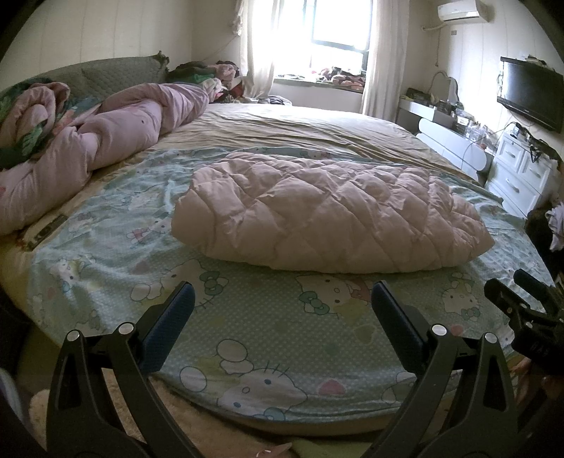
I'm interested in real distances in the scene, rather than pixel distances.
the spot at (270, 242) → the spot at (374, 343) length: 18.3 centimetres.
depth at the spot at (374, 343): 22.0 centimetres.
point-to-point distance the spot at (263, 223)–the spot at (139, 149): 78.1 centimetres.
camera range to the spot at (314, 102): 256.3 centimetres.
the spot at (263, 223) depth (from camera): 26.3 centimetres.
